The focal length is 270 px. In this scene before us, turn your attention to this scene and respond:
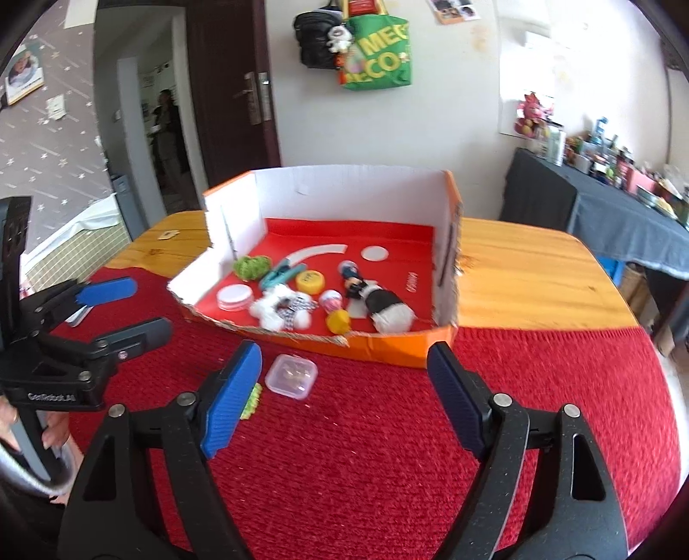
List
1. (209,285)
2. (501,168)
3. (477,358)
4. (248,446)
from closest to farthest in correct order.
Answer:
(248,446)
(477,358)
(209,285)
(501,168)

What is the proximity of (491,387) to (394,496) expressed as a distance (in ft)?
0.323

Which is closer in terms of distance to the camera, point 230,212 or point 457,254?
point 457,254

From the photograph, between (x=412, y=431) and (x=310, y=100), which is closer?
(x=412, y=431)

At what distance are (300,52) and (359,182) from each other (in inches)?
36.77

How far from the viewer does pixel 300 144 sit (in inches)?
44.37

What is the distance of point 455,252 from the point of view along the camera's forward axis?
0.182m

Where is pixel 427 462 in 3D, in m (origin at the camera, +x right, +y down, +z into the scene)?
(0.048, 0.107, 0.119)

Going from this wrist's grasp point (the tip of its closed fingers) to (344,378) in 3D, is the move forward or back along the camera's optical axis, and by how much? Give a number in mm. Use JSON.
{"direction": "forward", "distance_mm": 44}

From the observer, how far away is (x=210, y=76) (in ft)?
2.768

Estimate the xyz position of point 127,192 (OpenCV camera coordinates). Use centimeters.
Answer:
(-177.1, -69.1, 155.0)

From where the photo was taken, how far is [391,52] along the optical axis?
66.8 centimetres

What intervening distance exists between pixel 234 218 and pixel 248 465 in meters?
0.253

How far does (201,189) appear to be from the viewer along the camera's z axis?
1.461m

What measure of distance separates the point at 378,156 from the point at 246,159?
0.573 meters

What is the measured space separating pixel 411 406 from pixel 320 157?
1.199 meters

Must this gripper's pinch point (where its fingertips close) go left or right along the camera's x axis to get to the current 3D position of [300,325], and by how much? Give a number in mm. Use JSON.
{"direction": "left", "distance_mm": 34}

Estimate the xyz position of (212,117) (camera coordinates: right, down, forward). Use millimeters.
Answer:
(-622, -758, 982)

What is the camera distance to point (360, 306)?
22.6cm

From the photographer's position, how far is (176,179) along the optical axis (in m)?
1.934

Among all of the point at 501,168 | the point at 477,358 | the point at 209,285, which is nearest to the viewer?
the point at 477,358

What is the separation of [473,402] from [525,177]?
39.22 inches

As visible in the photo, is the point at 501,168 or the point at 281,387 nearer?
the point at 281,387

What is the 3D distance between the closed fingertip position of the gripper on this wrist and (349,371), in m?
0.057

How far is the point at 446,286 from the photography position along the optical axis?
0.211 m

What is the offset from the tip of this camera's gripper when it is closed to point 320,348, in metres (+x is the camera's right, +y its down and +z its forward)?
(-0.017, 0.014, 0.052)

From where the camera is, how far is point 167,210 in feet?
6.635
